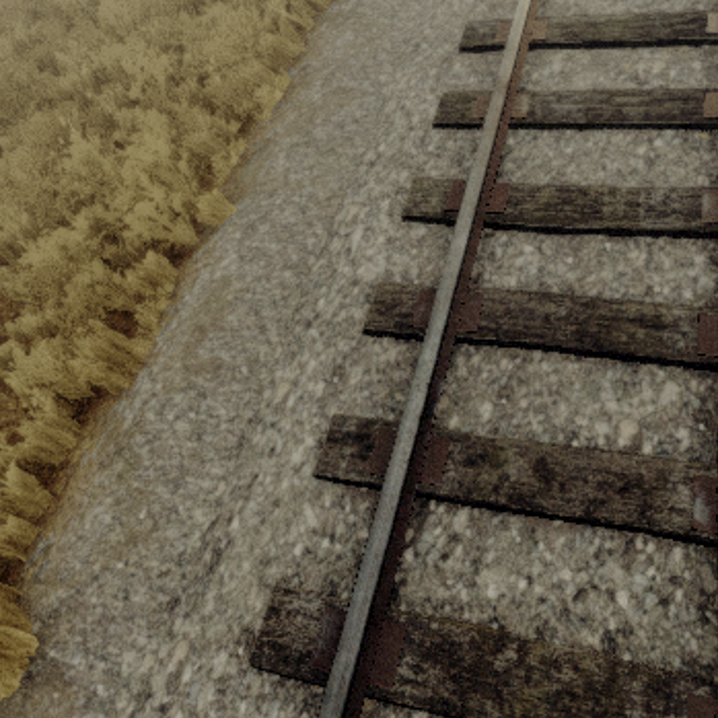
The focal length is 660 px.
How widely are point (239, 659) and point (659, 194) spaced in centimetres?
365

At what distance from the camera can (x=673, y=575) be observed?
113 inches

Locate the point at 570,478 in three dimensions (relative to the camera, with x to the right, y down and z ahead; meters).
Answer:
(1.03, 0.60, 3.19)

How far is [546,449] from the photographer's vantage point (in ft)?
10.8

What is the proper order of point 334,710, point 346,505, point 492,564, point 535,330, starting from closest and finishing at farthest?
point 334,710 → point 492,564 → point 346,505 → point 535,330

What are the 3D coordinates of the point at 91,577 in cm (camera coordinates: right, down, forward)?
(-148, 122, 352)

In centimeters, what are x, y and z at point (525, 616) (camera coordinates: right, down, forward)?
(75, 116, 288)

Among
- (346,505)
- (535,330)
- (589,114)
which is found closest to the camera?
(346,505)

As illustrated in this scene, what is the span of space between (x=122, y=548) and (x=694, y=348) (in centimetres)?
329

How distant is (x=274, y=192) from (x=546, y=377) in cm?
276

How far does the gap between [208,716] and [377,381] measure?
1940mm

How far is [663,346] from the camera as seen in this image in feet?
11.7

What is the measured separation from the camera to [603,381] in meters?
3.55

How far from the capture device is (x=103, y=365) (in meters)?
4.56

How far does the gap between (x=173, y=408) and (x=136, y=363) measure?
818mm

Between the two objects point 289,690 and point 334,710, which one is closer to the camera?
point 334,710

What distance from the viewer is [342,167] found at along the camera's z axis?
5.31 meters

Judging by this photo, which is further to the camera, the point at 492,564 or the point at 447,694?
the point at 492,564

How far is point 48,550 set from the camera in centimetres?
387

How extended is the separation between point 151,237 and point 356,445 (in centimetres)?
307

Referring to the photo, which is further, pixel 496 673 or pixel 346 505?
pixel 346 505

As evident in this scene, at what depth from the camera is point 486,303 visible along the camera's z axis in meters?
3.95

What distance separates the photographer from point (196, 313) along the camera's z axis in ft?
15.2
